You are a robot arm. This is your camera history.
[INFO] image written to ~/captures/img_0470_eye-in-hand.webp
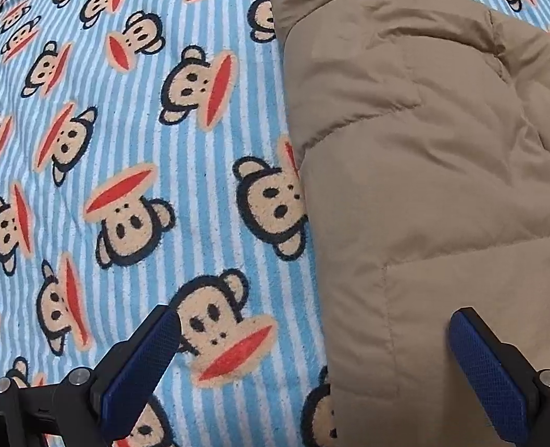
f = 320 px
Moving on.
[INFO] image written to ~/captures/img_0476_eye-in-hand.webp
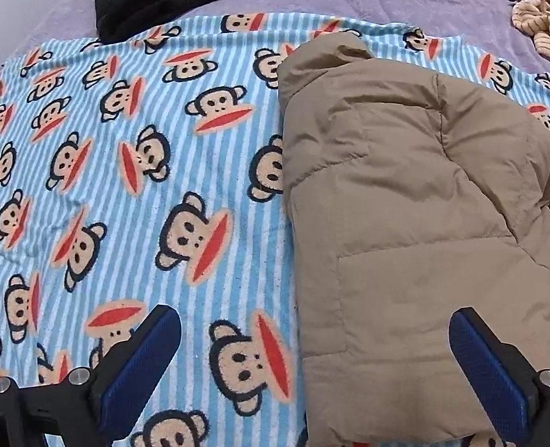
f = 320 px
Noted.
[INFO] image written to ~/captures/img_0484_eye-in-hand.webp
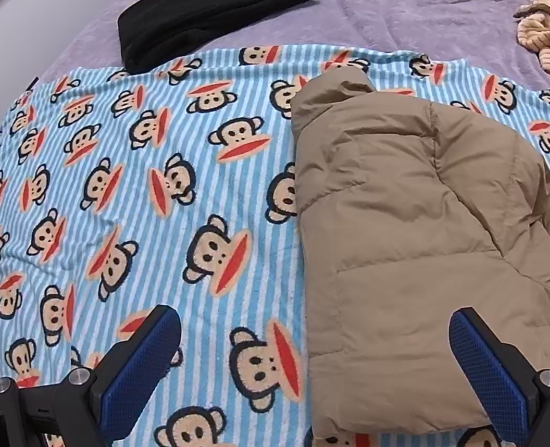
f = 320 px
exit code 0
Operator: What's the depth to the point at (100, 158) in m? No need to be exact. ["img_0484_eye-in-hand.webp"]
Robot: 0.42 metres
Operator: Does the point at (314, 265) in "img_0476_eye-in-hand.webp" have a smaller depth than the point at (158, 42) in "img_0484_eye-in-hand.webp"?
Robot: Yes
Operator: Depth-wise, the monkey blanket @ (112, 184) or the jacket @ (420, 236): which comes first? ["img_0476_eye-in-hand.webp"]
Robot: The jacket
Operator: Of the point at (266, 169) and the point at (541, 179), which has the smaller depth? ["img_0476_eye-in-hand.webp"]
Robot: The point at (541, 179)
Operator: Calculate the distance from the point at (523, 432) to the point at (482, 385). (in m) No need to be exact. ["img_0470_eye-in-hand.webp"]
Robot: 0.03 metres
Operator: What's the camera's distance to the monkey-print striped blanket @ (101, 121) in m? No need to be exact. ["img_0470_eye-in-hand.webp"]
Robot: 0.26 metres
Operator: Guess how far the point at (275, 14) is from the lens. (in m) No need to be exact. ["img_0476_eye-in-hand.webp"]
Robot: 0.41 metres
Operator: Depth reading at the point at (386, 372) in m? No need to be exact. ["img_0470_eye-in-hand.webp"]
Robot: 0.13 metres
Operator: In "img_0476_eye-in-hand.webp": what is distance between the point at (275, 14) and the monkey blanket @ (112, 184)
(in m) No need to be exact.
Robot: 0.34 metres
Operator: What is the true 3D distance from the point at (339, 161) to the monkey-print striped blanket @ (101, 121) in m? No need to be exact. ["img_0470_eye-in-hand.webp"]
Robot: 0.23 metres
